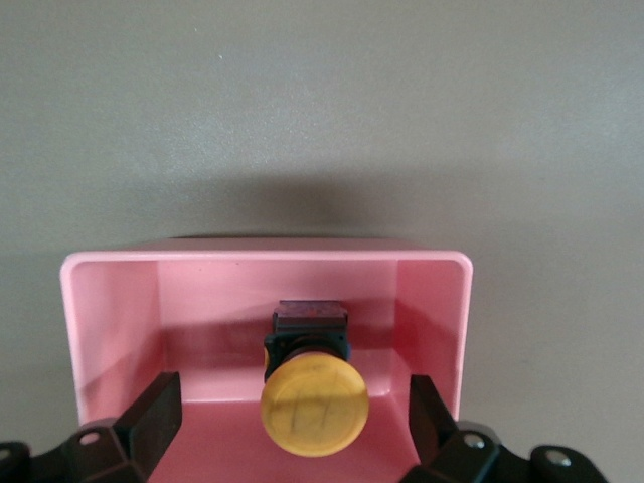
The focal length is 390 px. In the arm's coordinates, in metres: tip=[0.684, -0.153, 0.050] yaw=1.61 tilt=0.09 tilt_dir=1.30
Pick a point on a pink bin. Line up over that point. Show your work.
Pink bin: at (184, 306)
Spot straight below the gripper: (298, 384)
Offset right in the image ≈ -0.058 m
Offset up in the image ≈ 0.021 m
Image right, in the arm's axes = (cos(yaw), sin(yaw)) = (cos(1.61), sin(1.61)) = (-0.039, 0.999)
Image up, in the arm's axes = (-sin(yaw), cos(yaw)) = (-0.999, -0.039)
Move = offset right · image right + offset up · image up = -0.058 · (-0.039, 0.999) + 0.021 · (-0.999, -0.039) = (-0.019, -0.059) m
Goal = tip + move = (0.684, -0.153) + (-0.019, -0.059) = (0.665, -0.212) m
Length of the move = √((-0.019)² + (-0.059)²) = 0.062 m
Lined up before moving (within 0.02 m)? 0.062 ≥ 0.02, so no
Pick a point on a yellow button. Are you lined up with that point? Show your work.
Yellow button: at (314, 397)
Spot straight below the gripper: (298, 384)
Offset right in the image ≈ 0.005 m
Offset up in the image ≈ 0.010 m, ignoring height (the point only appears below the landing spot because of the viewpoint)
Image right, in the arm's axes = (cos(yaw), sin(yaw)) = (cos(1.61), sin(1.61)) = (-0.039, 0.999)
Image up, in the arm's axes = (-sin(yaw), cos(yaw)) = (-0.999, -0.039)
Move = offset right · image right + offset up · image up = 0.005 · (-0.039, 0.999) + 0.010 · (-0.999, -0.039) = (-0.010, 0.005) m
Goal = tip + move = (0.684, -0.153) + (-0.010, 0.005) = (0.674, -0.148) m
Length of the move = √((-0.010)² + 0.005²) = 0.011 m
Lined up (within 0.02 m)? 0.011 < 0.02, so yes
